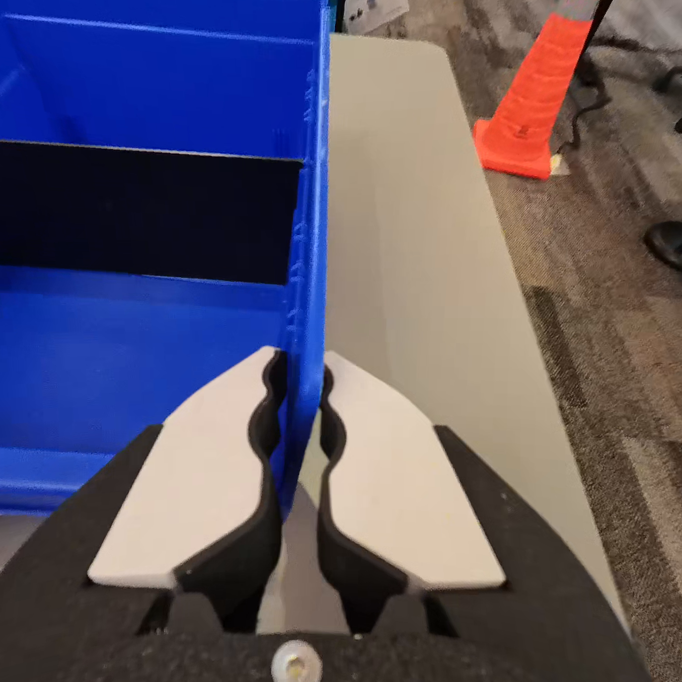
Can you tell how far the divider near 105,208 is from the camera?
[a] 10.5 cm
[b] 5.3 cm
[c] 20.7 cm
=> c
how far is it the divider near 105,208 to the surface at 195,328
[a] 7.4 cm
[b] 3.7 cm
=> a
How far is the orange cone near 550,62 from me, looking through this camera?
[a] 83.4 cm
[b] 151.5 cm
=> b
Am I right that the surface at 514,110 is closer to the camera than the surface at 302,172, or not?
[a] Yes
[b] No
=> b
